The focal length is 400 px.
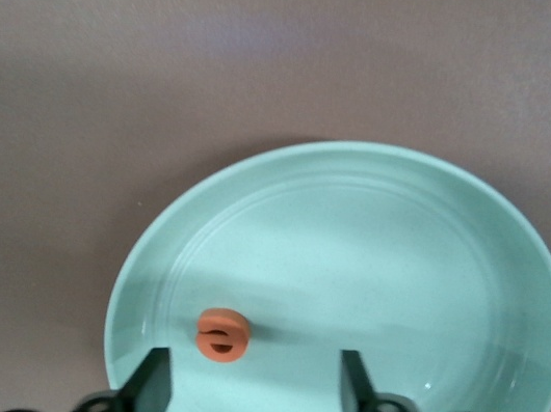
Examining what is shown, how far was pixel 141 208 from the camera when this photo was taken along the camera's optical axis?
0.594ft

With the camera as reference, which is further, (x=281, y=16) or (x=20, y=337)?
(x=20, y=337)

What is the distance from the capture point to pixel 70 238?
0.186 metres

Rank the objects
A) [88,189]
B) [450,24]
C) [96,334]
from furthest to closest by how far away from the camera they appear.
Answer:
[96,334] > [88,189] > [450,24]

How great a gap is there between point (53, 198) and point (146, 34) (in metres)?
0.083

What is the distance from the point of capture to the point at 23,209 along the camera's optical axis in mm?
183

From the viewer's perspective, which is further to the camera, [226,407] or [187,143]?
[226,407]

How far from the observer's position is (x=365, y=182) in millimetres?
166

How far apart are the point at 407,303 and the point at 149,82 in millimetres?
149

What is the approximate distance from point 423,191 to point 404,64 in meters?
0.051

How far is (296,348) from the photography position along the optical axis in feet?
0.635

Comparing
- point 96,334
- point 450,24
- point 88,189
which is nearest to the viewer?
point 450,24

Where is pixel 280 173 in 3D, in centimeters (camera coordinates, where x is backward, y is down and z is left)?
(-16.2, -1.3, -0.2)

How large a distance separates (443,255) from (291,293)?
0.231 ft

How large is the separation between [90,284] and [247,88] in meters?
0.118

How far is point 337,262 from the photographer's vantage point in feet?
0.592

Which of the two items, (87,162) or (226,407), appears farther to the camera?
(226,407)

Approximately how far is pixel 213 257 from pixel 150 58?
0.286 ft

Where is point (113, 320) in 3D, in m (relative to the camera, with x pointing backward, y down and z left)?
(-0.168, 0.048, 0.068)

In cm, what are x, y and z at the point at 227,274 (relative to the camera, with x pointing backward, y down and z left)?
(-18.3, 3.1, 2.2)

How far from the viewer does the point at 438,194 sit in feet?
0.533

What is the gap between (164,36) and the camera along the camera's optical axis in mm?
161

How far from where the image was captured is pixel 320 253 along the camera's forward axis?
0.589ft
